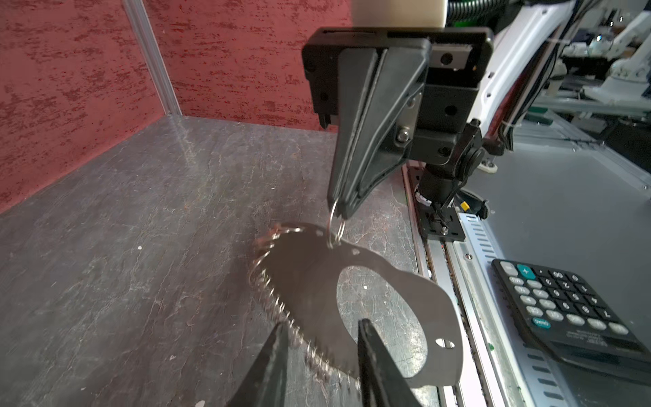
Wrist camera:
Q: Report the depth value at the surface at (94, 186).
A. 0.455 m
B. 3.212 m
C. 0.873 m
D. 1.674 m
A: A
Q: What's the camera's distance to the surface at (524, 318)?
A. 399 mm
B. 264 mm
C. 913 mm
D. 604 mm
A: B
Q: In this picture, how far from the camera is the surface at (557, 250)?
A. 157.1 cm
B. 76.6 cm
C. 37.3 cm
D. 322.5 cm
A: C
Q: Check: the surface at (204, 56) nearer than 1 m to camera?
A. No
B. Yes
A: B
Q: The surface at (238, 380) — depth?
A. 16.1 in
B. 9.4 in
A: B
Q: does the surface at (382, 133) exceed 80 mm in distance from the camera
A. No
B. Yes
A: B
